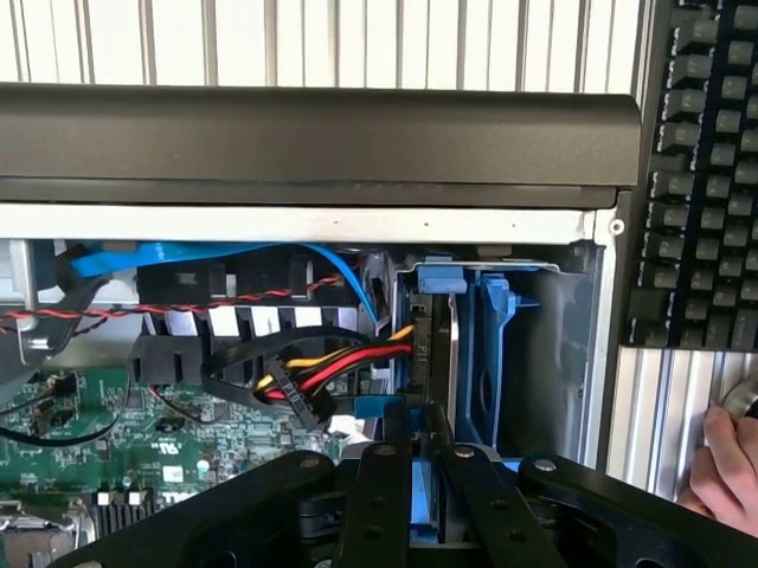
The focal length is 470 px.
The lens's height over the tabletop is three hundred twenty-five millimetres.
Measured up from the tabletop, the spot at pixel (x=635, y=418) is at zero millimetres.
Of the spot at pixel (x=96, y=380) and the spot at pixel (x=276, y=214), the spot at pixel (x=96, y=380) is lower.
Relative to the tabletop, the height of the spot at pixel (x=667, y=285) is forty-one millimetres.
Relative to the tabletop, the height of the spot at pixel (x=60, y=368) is fifteen millimetres.
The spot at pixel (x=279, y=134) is one hundred seventy-seven millimetres above the tabletop.
